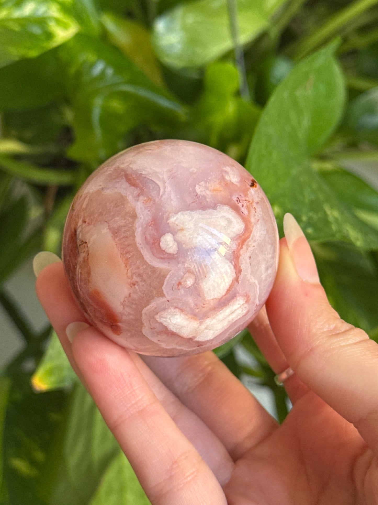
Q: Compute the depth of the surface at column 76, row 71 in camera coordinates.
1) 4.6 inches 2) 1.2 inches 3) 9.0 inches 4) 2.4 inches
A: 3
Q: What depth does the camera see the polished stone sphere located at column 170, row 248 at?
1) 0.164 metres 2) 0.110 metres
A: 1
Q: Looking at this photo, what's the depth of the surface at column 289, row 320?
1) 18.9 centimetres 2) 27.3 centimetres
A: 1
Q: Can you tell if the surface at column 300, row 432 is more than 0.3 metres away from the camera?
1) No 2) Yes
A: 1
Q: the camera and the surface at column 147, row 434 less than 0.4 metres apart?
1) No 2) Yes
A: 2
